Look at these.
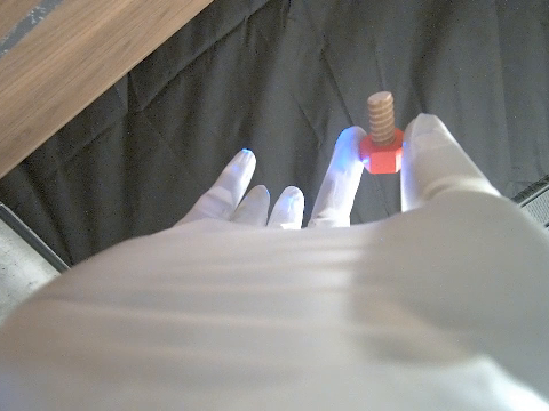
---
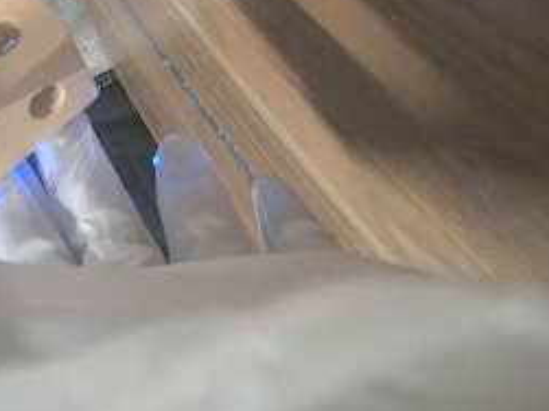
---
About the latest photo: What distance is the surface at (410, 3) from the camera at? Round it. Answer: 16 centimeters
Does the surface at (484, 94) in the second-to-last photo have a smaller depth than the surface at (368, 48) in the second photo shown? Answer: no
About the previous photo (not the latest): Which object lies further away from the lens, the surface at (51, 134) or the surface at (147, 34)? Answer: the surface at (51, 134)
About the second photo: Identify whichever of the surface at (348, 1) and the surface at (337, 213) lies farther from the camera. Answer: the surface at (337, 213)
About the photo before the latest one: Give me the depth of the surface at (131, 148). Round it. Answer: 58 centimeters
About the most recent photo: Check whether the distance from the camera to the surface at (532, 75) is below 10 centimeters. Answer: no
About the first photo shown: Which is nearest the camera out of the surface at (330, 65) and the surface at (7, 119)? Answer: the surface at (7, 119)
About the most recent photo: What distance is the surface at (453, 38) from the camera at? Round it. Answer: 15 centimeters
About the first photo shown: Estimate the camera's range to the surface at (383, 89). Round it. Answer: 59 centimeters
